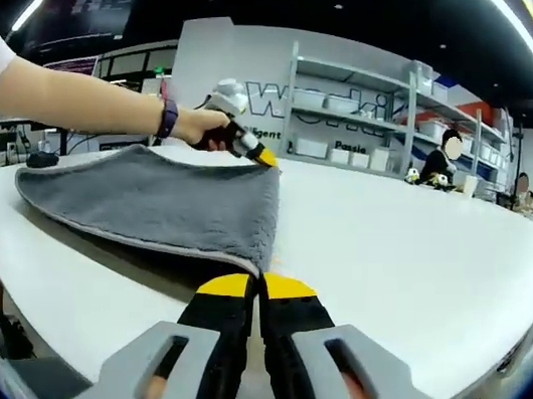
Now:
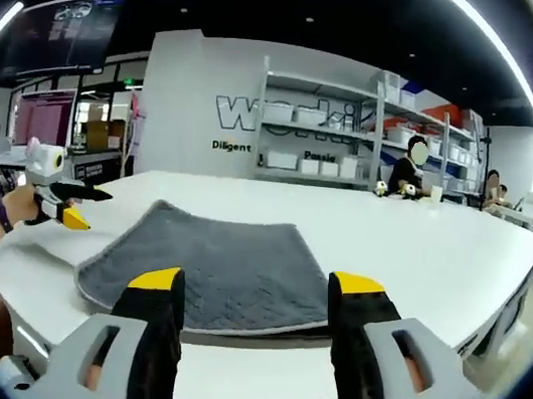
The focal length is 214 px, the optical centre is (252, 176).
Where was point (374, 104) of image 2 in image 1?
[406, 94]
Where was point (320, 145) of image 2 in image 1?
[351, 135]
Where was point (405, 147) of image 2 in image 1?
[438, 140]
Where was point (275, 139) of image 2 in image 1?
[305, 127]
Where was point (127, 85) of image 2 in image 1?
[157, 74]
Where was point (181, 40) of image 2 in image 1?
[210, 28]
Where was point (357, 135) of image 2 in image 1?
[389, 125]
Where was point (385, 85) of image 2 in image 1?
[417, 76]
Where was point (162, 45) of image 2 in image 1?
[191, 33]
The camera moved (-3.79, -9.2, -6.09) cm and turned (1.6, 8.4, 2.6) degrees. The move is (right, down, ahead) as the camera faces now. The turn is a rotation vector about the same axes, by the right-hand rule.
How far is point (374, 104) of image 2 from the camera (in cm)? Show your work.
In image 1: (406, 94)
Lens distortion: too large to triangulate
Depth ≈ 254.2 cm
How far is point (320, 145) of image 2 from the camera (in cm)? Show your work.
In image 1: (351, 135)
Lens distortion: too large to triangulate
Depth ≈ 290.4 cm
